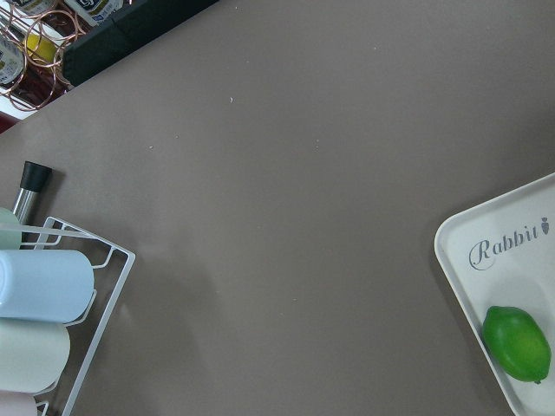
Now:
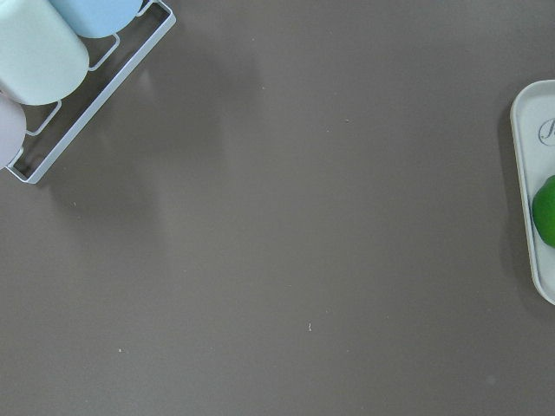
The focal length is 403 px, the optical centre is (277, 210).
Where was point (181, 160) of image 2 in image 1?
[170, 374]
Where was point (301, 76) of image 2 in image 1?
[245, 271]
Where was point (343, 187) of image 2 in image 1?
[309, 361]
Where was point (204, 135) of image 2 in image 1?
[181, 347]
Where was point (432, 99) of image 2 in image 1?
[361, 257]
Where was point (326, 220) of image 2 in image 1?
[303, 396]
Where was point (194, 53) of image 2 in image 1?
[156, 278]
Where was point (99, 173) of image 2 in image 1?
[110, 403]
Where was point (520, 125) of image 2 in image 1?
[449, 258]
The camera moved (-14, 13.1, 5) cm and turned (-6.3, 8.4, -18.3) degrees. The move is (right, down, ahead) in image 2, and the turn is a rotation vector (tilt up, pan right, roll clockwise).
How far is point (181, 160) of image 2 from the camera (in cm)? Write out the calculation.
Match in image 1: (170, 374)
Lens distortion: small
Corrected for the turn = (170, 374) rotated by (6.3, -8.4, 18.3) degrees = (68, 281)
Parallax in y = 281 - 160 = 121 px
Pixels from centre = 281 - 210 = 71 px
Depth = (focal length * move down - pixels from centre * move ahead) / parallax = (403 * 13.1 - 71 * 5) / 121 = (5279.3 - 355) / 121 = 4924.3 / 121 = 40.7 cm
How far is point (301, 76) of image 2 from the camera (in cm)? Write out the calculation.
Match in image 1: (245, 271)
Lens distortion: small
Corrected for the turn = (245, 271) rotated by (6.3, -8.4, 18.3) degrees = (175, 205)
Parallax in y = 205 - 76 = 129 px
Pixels from centre = 205 - 210 = -5 px
Depth = (focal length * move down - pixels from centre * move ahead) / parallax = (403 * 13.1 - (-5) * 5) / 129 = (5279.3 - (-25)) / 129 = 5304.3 / 129 = 41.1 cm
